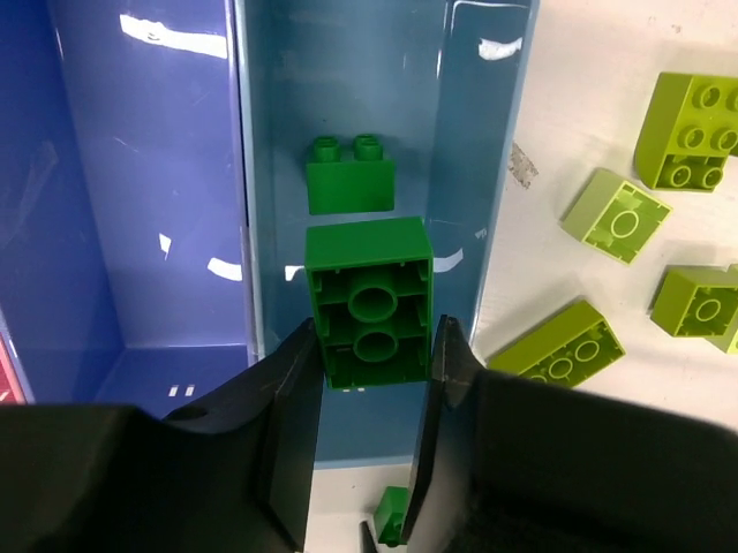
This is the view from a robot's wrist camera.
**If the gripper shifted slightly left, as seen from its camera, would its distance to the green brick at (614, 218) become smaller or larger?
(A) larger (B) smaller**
A

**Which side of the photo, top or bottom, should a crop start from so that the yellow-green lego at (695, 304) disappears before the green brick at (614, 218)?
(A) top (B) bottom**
B

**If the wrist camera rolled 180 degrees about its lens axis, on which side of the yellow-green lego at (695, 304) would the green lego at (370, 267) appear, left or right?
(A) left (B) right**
B

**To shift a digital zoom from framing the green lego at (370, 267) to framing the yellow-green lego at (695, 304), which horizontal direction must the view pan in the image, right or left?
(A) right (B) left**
A

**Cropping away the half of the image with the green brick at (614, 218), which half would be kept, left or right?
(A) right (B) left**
B

